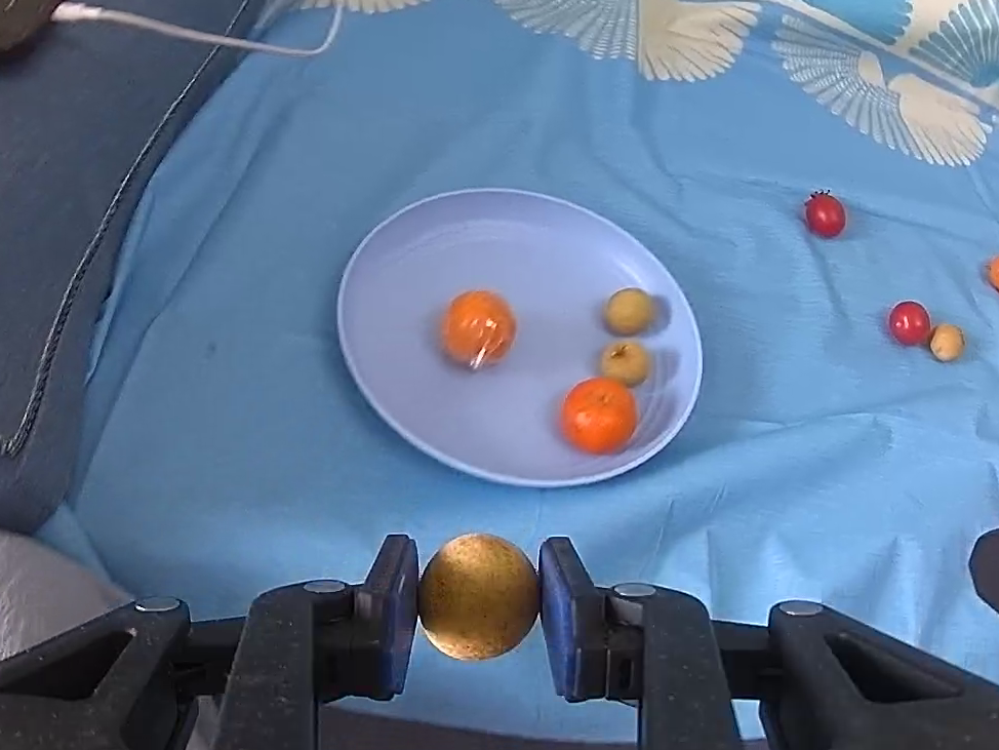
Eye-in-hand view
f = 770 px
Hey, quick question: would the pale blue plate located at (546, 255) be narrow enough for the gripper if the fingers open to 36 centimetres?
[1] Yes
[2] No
1
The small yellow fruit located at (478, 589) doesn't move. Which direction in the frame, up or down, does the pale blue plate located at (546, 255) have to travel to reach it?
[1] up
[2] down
2
